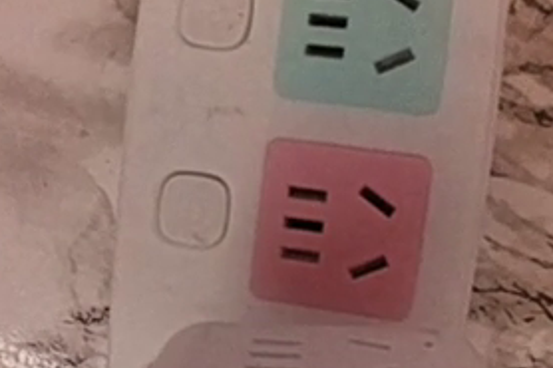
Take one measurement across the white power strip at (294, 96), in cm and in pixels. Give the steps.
True span ≈ 7.5 cm
Edge pixels: (134, 79), (492, 118)
Apparent span = √((492 - 134)² + (118 - 79)²) = 360 px
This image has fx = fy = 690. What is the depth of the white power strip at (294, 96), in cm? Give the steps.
Distance = focal length × true span / apparent span = 690 × 7.5 / 360 = 14.4 cm
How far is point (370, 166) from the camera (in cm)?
13.6
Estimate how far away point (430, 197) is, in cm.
13.5
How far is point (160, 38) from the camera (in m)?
0.142
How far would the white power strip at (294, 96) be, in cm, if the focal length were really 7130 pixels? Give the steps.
Distance = focal length × true span / apparent span = 7130 × 7.5 / 360 = 148.5 cm
